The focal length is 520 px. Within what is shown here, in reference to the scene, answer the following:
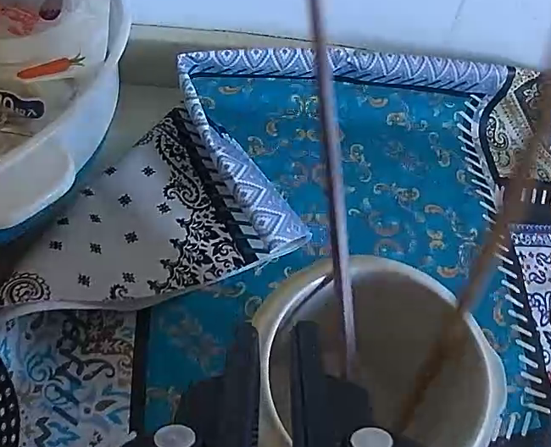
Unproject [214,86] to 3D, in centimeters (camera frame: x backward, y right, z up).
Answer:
(-32.5, -3.9, 8.8)

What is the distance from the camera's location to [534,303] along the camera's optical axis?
300 millimetres

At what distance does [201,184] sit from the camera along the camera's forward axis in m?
0.304

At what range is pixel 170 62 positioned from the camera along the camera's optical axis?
1.056 ft

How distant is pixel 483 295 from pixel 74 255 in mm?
232

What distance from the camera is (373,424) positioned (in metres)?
0.085

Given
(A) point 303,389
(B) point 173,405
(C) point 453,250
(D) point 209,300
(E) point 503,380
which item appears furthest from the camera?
(C) point 453,250

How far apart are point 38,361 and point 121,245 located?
0.074 m

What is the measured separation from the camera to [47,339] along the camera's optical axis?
9.44 inches

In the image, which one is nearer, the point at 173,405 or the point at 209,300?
the point at 173,405

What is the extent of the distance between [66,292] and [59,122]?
0.077 metres

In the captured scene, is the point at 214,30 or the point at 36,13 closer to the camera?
the point at 36,13

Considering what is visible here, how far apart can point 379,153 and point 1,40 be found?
9.69 inches

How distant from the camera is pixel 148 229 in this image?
273 mm

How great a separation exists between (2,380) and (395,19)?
30.4 centimetres

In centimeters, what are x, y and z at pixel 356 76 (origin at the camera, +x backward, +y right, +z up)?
(-32.9, 5.3, 9.6)

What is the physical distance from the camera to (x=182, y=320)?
0.260 meters

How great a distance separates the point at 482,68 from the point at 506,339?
0.180 metres

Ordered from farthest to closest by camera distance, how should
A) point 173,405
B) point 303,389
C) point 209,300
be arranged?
point 209,300, point 173,405, point 303,389

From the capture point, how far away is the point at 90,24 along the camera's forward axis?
19.2cm

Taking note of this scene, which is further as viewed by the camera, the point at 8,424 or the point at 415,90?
the point at 415,90

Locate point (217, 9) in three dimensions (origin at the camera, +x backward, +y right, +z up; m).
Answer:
(-0.309, -0.037, 0.135)

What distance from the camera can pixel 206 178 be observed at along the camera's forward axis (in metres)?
0.303
